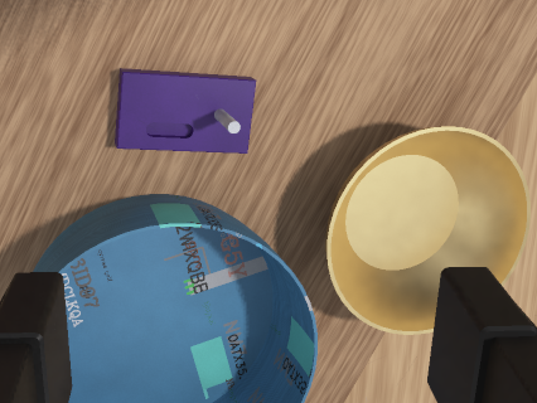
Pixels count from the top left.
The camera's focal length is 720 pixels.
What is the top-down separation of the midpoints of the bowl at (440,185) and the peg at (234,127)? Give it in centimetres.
11.8
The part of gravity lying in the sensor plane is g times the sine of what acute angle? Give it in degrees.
27
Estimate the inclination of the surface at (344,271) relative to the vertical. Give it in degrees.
38
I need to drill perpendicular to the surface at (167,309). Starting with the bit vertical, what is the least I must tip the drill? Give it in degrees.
0
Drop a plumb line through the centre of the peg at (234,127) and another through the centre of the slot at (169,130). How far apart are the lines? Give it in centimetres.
2.5
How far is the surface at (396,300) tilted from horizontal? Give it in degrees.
52
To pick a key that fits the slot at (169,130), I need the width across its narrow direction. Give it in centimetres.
0.7
